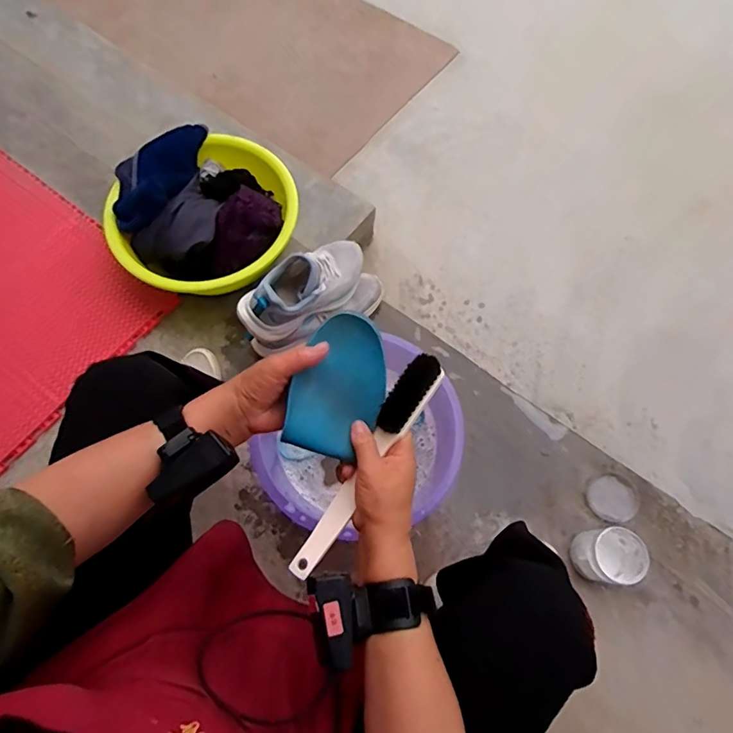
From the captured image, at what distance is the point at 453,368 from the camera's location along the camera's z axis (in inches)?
37.66

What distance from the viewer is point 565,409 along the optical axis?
1.29 metres

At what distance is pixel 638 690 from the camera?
76.0cm

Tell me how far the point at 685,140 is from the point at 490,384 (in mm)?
1281

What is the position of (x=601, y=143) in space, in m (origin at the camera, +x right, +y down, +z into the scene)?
(0.822, -0.781, 1.693)

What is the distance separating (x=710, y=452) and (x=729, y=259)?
2.007 ft

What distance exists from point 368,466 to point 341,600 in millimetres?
109

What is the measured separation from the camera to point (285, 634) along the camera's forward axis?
523mm

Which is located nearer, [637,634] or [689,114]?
[637,634]

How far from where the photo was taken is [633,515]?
0.85m

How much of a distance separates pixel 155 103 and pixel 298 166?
0.48 meters

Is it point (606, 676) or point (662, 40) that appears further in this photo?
point (662, 40)

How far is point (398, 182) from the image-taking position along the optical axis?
157.8 cm

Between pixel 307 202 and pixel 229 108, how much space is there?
2.192ft

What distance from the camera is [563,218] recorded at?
5.012 feet

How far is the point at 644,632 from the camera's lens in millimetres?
798

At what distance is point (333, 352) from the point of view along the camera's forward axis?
0.44m

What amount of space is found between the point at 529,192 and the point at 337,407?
54.67 inches

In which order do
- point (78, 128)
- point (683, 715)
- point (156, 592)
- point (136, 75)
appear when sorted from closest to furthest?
point (156, 592), point (683, 715), point (78, 128), point (136, 75)

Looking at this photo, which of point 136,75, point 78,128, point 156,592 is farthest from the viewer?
point 136,75

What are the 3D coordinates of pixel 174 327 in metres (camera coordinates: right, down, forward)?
(-0.396, -0.080, 0.996)

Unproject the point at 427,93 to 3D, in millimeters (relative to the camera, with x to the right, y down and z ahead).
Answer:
(220, -979, 1732)
